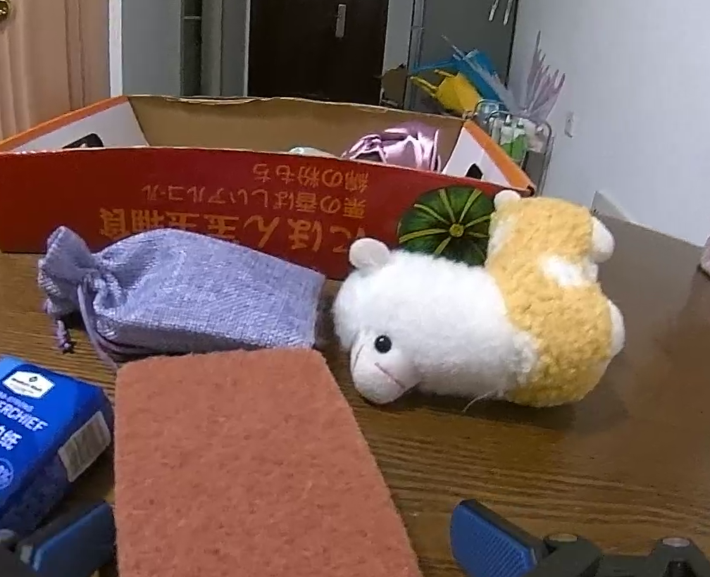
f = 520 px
[request] how far away is pixel column 501, row 335 from the camera in this shot
Report lengths in m.
[reply] 0.193 metres
[request] What's the camera depth reading for pixel column 500, row 188? Report lengths in m.
[reply] 0.265 metres
[request] Pixel column 396, row 23 is how far from the camera? Report lengths in m.
[reply] 4.216 metres
